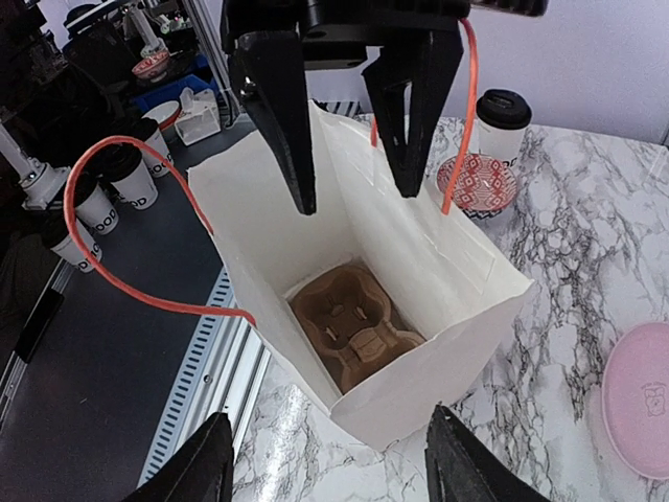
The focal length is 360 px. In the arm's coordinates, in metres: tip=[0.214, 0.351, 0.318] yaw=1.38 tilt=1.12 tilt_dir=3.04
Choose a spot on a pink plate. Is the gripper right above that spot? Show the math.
Pink plate: pixel (630, 363)
Spot straight below the gripper: (377, 470)
Offset right in the image ≈ 0.329 m
Offset up in the image ≈ 0.065 m
Image right, in the arm's axes = (cos(yaw), sin(yaw)) = (cos(1.38), sin(1.38)) = (0.190, 0.982)
Image up, in the arm's axes = (-sin(yaw), cos(yaw)) = (-0.982, 0.190)
Move = offset right × image right + offset up × image up = 0.329 × (0.190, 0.982) + 0.065 × (-0.982, 0.190) = (-0.001, 0.335) m
New position = tip + move = (0.214, 0.351) + (-0.001, 0.335) = (0.213, 0.686) m
Distance to move = √((-0.001)² + 0.335²) = 0.335 m
Lined up (within 0.02 m)? 0.335 ≥ 0.02, so no
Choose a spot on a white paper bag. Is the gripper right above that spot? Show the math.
White paper bag: pixel (452, 284)
Spot straight below the gripper: (377, 470)
Offset right in the image ≈ 0.066 m
Offset up in the image ≈ 0.104 m
Image right, in the arm's axes = (cos(yaw), sin(yaw)) = (cos(1.38), sin(1.38)) = (0.190, 0.982)
Image up, in the arm's axes = (-sin(yaw), cos(yaw)) = (-0.982, 0.190)
Move = offset right × image right + offset up × image up = 0.066 × (0.190, 0.982) + 0.104 × (-0.982, 0.190) = (-0.090, 0.085) m
New position = tip + move = (0.214, 0.351) + (-0.090, 0.085) = (0.124, 0.436) m
Distance to move = √((-0.090)² + 0.085²) = 0.124 m
Lined up (within 0.02 m)? 0.124 ≥ 0.02, so no
